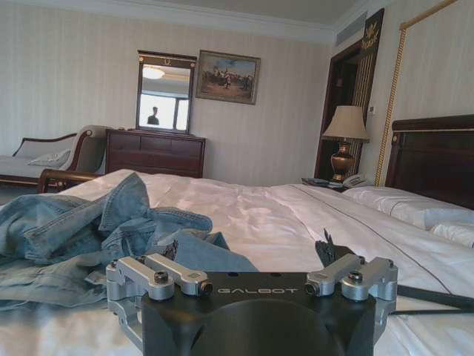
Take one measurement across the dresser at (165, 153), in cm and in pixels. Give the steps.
True size ≈ 112.8 cm
Opposite edges: (107, 150), (203, 155)
Size in the image = √((203 - 107)² + (155 - 150)²) = 96 px
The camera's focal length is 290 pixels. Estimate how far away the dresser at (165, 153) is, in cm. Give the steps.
Distance = focal length · true size / size in the image = 290 · 112.8 / 96 = 340.8 cm
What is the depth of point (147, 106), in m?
3.79
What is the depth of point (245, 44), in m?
3.82
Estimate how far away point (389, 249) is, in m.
0.83
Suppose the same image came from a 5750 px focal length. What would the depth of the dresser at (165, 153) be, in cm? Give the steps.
Distance = focal length · true size / size in the image = 5750 · 112.8 / 96 = 6756.2 cm
